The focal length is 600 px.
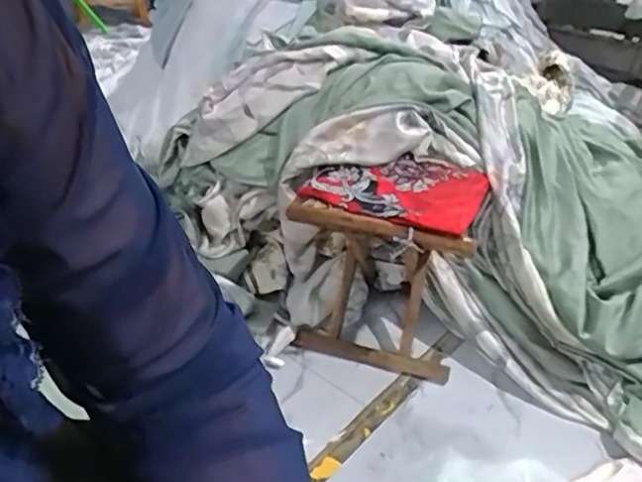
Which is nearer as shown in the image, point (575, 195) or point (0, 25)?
point (0, 25)

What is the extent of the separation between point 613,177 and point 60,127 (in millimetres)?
1061

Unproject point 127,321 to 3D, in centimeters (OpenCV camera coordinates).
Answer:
(-9.3, 3.9, 28.8)

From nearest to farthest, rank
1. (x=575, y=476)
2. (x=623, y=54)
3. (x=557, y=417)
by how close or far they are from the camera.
(x=575, y=476)
(x=557, y=417)
(x=623, y=54)

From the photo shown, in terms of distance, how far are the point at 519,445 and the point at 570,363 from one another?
176 mm

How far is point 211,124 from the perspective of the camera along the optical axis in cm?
124.5

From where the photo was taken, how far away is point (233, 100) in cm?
119.6

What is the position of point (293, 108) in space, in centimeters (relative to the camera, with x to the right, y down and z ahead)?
(-5.3, -25.8, 117.6)

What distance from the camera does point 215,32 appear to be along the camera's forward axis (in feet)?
5.224

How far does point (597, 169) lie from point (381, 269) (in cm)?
44.2

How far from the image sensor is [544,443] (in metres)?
0.965

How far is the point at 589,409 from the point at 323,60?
787mm

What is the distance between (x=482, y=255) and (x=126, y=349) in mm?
883

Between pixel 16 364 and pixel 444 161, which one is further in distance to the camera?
pixel 444 161

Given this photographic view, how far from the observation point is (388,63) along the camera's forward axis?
3.828ft

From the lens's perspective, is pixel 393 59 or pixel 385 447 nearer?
pixel 385 447

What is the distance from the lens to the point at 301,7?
1485 mm

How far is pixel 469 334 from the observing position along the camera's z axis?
109.5cm

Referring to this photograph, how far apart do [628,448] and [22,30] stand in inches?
40.04

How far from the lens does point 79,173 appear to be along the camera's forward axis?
260 millimetres

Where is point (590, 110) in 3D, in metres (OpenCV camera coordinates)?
(0.715, -0.345, 1.594)

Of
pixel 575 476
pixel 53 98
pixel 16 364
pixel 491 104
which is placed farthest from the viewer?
pixel 491 104

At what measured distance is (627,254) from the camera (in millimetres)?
1055
